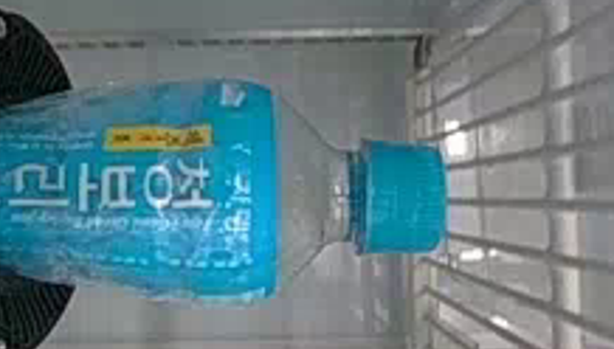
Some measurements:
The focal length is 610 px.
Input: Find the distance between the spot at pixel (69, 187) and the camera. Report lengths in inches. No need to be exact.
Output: Roughly 5 in
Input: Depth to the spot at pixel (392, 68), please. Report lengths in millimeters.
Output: Roughly 368 mm
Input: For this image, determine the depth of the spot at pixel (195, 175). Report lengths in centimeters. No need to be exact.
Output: Roughly 13 cm
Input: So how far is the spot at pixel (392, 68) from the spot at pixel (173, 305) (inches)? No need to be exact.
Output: Roughly 8 in
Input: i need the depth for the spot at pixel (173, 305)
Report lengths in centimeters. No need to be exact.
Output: Roughly 37 cm
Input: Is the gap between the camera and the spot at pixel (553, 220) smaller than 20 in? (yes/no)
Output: Yes
